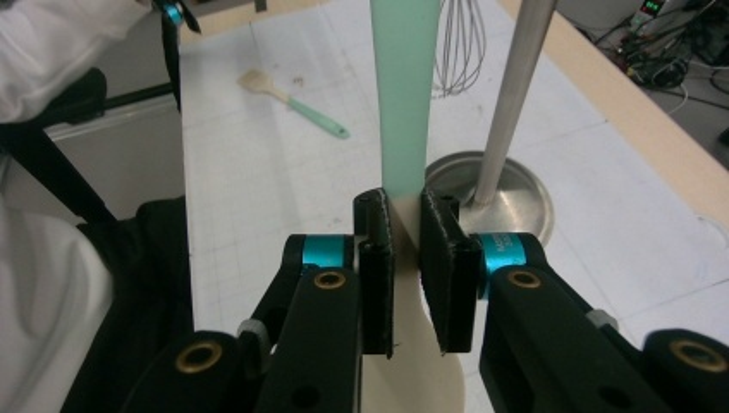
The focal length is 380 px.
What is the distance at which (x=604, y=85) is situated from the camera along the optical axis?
0.49 m

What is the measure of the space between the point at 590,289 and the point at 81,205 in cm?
80.8

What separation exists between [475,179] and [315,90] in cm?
25.3

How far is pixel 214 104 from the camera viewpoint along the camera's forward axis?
519 mm

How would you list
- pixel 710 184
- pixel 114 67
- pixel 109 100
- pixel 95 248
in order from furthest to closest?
1. pixel 114 67
2. pixel 109 100
3. pixel 95 248
4. pixel 710 184

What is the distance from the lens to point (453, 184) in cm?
40.6

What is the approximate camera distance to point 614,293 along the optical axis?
335 millimetres

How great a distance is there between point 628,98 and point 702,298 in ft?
0.87

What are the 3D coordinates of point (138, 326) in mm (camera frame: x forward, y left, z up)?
(475, 290, -154)

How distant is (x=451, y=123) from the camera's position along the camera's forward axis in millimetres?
461

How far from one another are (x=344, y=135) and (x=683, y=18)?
1.67 meters

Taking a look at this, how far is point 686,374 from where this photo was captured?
49 millimetres

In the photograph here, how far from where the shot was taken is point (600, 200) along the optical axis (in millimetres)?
386

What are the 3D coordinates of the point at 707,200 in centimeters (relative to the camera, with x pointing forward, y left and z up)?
(38.9, -35.9, 0.5)

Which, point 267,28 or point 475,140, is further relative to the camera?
point 267,28

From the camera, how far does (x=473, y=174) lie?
41.1cm

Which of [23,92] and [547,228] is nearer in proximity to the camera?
[547,228]
